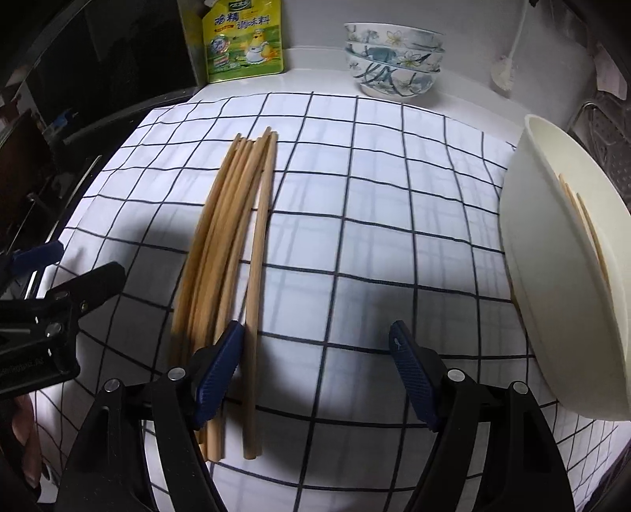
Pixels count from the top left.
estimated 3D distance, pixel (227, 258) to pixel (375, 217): 96 mm.
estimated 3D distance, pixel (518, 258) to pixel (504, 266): 26 mm.
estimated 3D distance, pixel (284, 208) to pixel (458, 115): 285 mm.
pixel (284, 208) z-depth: 155 mm.
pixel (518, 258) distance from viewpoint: 115 mm.
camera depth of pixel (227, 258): 138 mm.
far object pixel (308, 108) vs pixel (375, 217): Pixel (308, 108).
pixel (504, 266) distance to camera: 139 mm.
